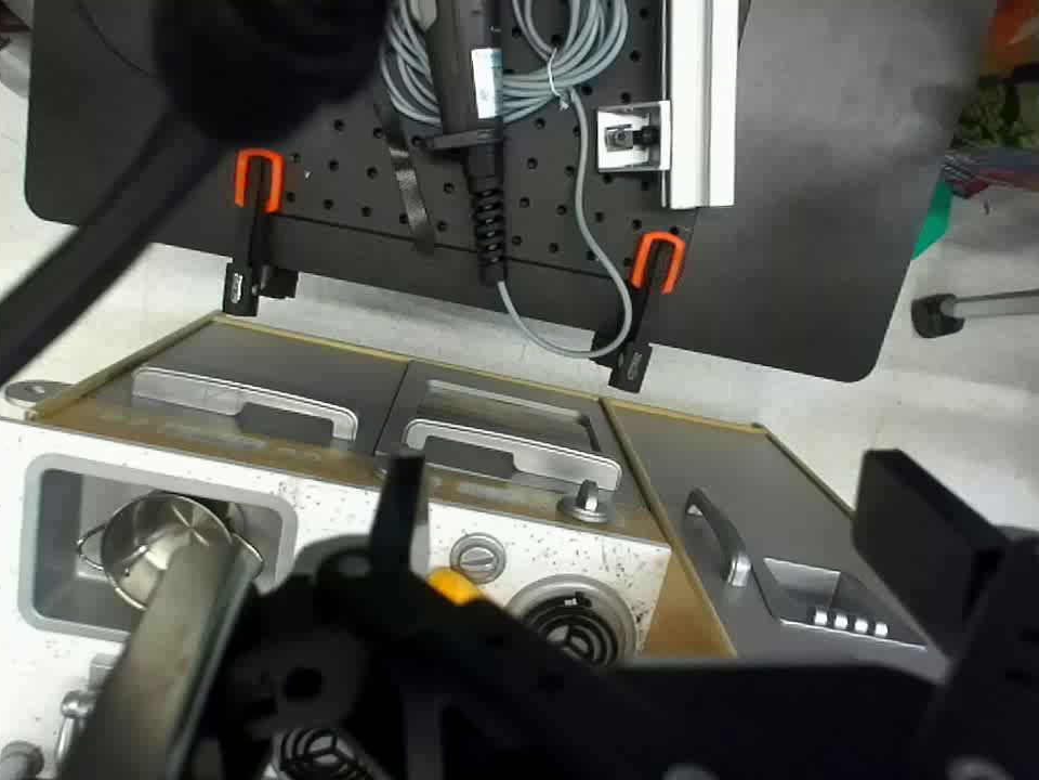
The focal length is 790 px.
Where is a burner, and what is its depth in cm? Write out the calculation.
Position in the image: (567, 621)
Edge pixels: (544, 600), (618, 657)
Size in pixels = sqrt((618 - 544)^2 + (657 - 600)^2) = 93 px
Real size ≈ 8.9 cm
Depth = focal length * real size / size in pixels = 790 * 8.9 / 93 = 75.6 cm
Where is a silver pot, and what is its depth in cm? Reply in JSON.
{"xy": [162, 521], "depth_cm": 81.1}
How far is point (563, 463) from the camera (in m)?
0.852
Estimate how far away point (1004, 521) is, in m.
1.337
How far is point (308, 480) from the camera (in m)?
0.739
